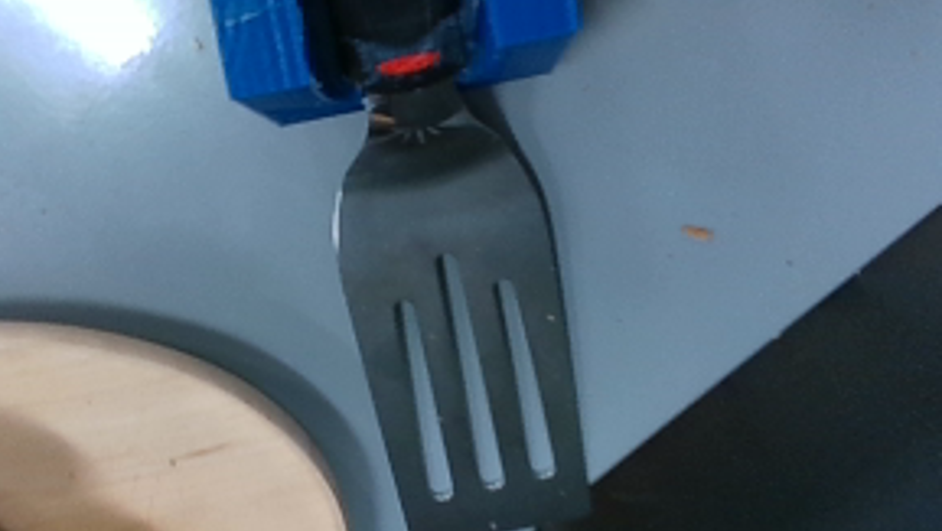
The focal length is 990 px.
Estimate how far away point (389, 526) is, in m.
0.226
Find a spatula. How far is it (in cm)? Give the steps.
Pixel: (448, 255)
Opposite edges: (341, 255), (550, 220)
Size in pixels = √((550 − 341)² + (255 − 220)²) = 212 px
Physical size ≈ 4.2 cm
Distance = focal length × physical size ÷ size in pixels = 990 × 4.2 ÷ 212 = 19.6 cm
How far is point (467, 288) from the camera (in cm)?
20.2
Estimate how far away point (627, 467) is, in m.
0.486
